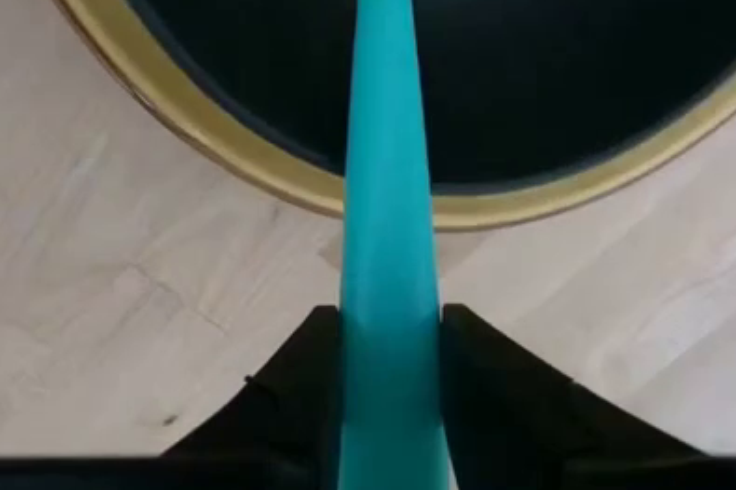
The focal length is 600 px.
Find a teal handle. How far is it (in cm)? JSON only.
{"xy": [392, 433], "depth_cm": 9.5}
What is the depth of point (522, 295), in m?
0.259
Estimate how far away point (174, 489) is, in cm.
3.5
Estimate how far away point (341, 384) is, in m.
0.082
